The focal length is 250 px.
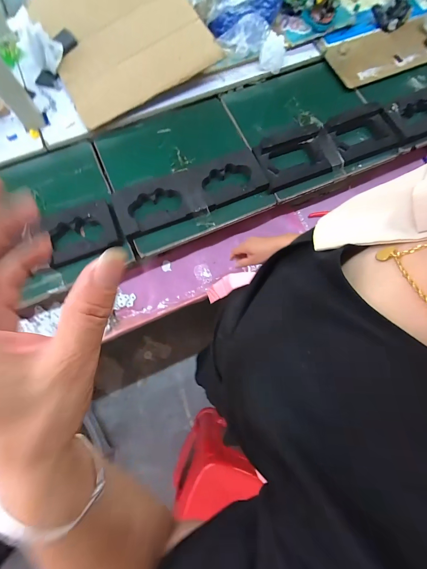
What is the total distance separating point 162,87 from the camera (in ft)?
2.71

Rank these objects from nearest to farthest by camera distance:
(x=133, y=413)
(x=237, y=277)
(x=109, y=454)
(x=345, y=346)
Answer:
(x=345, y=346), (x=237, y=277), (x=109, y=454), (x=133, y=413)

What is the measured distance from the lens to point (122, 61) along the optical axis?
0.74 meters

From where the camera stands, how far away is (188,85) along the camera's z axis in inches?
28.61

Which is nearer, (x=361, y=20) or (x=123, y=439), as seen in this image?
(x=361, y=20)

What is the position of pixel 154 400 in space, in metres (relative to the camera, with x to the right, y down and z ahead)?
(-0.288, 0.562, 1.230)

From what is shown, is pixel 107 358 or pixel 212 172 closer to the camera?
pixel 212 172

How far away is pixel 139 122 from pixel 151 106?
5.5 cm

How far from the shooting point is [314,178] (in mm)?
690

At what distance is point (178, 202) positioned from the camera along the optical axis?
2.161ft

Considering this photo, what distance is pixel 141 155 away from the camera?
0.75m

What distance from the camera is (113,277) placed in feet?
0.36

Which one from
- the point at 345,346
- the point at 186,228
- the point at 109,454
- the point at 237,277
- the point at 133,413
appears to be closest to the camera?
the point at 345,346

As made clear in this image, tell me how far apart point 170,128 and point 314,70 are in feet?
1.59

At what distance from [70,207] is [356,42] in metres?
0.98

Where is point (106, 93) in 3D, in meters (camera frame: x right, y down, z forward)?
(-0.344, -0.617, 0.818)

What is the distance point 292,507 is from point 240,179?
2.242ft

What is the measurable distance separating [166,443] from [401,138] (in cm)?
141.6

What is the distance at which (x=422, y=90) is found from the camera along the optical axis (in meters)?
0.71

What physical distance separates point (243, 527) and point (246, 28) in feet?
3.34

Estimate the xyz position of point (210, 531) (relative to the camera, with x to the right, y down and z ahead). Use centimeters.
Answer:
(-0.2, 17.1, 17.6)

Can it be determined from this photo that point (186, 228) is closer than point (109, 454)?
Yes

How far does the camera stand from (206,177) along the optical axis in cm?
66.3
